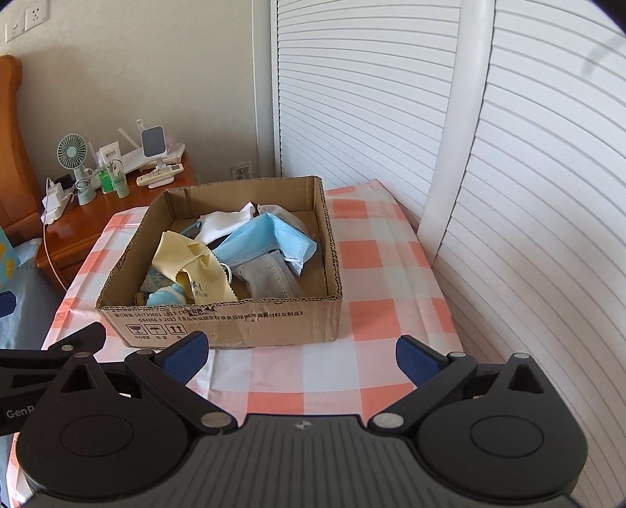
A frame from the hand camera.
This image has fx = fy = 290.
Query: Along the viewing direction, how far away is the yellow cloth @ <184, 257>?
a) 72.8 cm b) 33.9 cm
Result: b) 33.9 cm
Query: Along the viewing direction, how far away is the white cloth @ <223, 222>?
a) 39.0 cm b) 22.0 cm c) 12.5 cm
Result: a) 39.0 cm
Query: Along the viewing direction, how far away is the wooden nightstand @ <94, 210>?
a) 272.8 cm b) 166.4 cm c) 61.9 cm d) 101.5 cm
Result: c) 61.9 cm
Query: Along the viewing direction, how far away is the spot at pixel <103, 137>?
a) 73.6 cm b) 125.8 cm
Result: a) 73.6 cm
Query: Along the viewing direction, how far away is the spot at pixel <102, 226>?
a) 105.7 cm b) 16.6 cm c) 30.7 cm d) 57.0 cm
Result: d) 57.0 cm
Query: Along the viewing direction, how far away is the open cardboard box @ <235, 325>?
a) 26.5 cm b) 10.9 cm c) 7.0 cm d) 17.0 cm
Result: a) 26.5 cm
